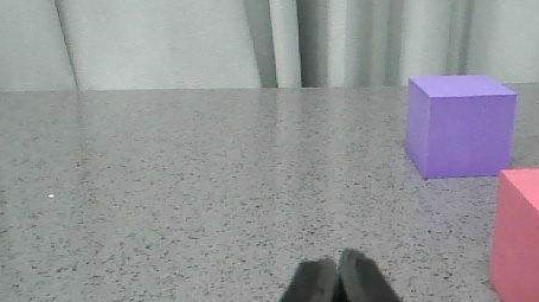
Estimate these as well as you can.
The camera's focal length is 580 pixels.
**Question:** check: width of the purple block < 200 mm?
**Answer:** Yes.

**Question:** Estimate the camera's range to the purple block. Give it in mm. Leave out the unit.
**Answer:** 394

